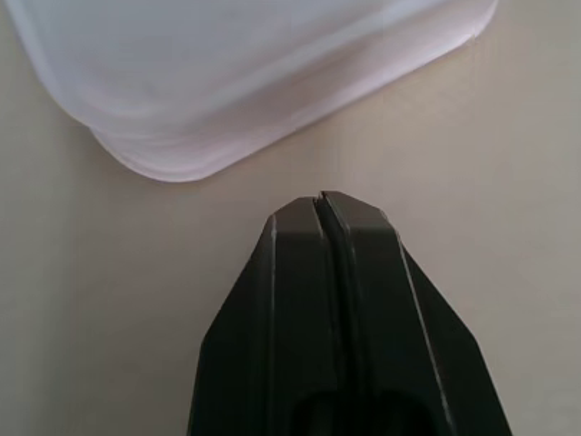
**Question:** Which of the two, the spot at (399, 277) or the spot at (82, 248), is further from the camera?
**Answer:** spot at (82, 248)

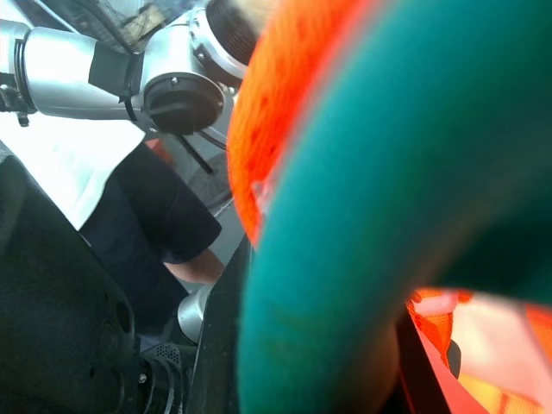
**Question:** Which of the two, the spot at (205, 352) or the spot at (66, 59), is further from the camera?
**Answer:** spot at (66, 59)

